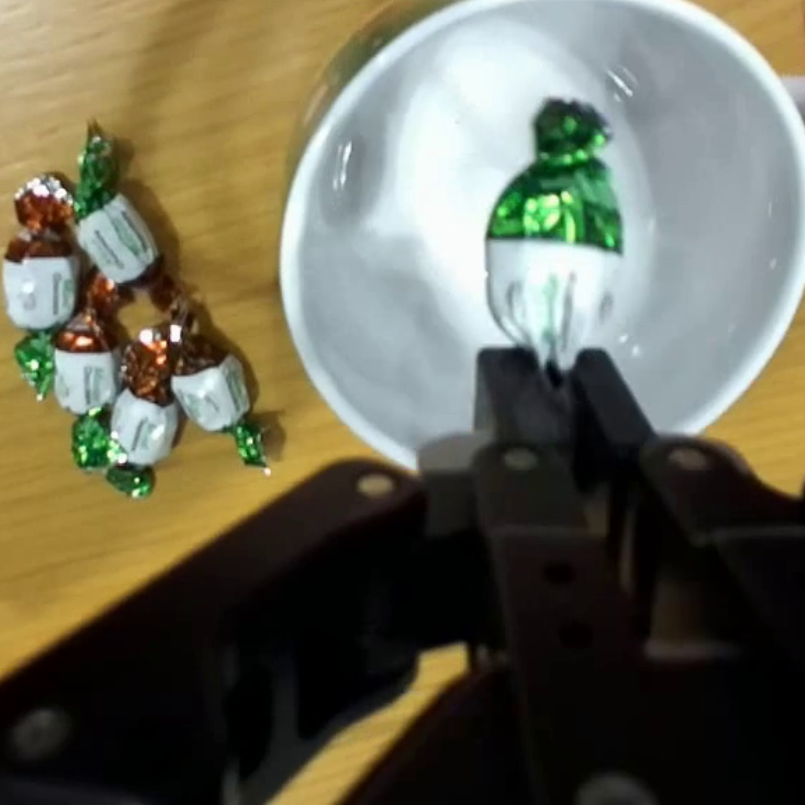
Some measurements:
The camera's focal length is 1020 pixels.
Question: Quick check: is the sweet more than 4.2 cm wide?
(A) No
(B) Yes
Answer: (A) No

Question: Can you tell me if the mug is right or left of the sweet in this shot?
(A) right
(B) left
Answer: (B) left

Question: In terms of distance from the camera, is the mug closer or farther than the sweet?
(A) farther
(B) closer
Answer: (A) farther

